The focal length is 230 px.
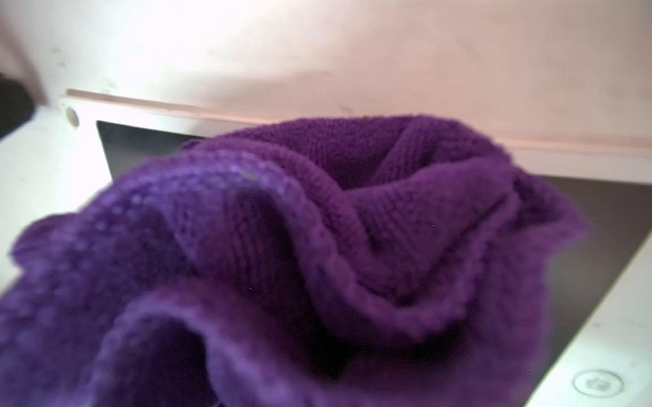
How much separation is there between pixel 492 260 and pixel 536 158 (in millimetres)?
32

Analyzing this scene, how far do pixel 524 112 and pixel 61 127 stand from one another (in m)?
0.206

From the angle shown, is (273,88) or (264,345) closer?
(264,345)

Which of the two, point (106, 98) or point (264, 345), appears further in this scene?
point (106, 98)

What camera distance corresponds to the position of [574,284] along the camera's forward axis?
0.080 m

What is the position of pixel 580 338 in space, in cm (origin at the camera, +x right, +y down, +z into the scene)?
(10.0, 4.8, 8.7)

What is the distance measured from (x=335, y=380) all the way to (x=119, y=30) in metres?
0.146

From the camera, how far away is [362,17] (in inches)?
2.76

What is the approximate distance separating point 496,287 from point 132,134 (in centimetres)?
15.4

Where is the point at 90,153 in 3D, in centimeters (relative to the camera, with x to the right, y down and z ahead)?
(-12.2, -2.5, 12.2)

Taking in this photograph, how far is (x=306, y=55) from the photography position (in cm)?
7.8

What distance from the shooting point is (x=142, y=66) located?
0.095 metres

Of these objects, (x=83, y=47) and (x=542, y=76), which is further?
(x=83, y=47)

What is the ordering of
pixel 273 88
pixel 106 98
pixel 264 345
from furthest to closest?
pixel 106 98 → pixel 273 88 → pixel 264 345

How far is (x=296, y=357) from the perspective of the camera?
0.067 meters

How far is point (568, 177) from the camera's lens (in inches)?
2.74

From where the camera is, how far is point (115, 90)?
0.339 feet

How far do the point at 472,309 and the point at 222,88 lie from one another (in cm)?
11.1

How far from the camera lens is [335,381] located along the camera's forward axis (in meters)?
0.067

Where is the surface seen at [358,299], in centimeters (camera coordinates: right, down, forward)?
(1.2, 2.7, 6.7)

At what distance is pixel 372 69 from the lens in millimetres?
74

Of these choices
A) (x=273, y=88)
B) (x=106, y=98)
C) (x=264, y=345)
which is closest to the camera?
(x=264, y=345)

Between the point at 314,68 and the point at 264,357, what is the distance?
8.5 cm
